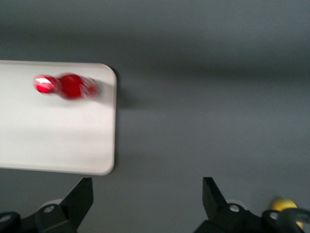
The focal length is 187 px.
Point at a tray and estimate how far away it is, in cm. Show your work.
Pixel: (53, 131)
Endpoints: (55, 172), (58, 62)
Apparent size = √((58 - 55)² + (172 - 62)²) = 110 px
Physical size ≈ 27.6 cm
Distance = focal length × physical size / apparent size = 187 × 27.6 / 110 = 46.9 cm
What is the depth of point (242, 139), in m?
0.461
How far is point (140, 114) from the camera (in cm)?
46.2
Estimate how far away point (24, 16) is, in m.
0.451
